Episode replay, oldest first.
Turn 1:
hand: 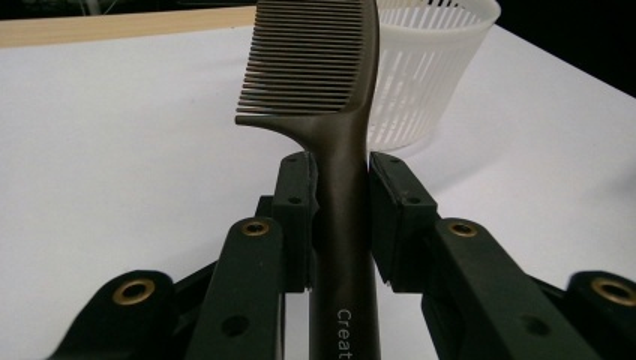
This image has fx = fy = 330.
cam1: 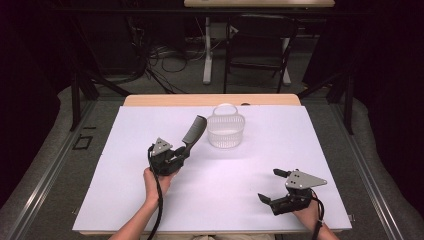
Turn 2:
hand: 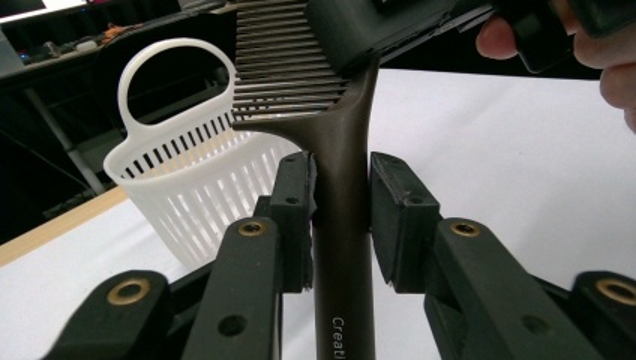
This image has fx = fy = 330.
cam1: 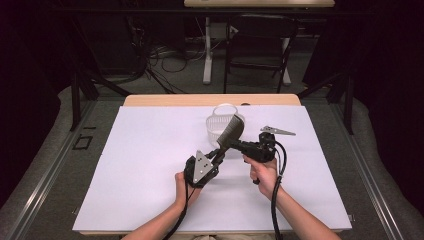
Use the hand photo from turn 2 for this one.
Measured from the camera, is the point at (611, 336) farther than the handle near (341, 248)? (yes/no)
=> No.
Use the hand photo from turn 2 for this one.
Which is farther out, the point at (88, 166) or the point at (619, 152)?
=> The point at (88, 166).
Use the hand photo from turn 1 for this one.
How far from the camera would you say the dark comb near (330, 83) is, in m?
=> 0.110 meters.
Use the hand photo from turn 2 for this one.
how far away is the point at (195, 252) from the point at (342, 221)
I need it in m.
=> 0.137 meters.
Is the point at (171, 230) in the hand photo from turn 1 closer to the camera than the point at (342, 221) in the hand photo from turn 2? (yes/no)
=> No.
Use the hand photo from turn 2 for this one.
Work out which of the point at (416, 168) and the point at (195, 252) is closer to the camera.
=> The point at (195, 252).
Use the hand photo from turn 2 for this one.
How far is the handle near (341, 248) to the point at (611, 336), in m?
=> 0.058 meters.
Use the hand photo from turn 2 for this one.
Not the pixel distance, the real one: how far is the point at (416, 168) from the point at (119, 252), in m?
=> 0.266 meters.
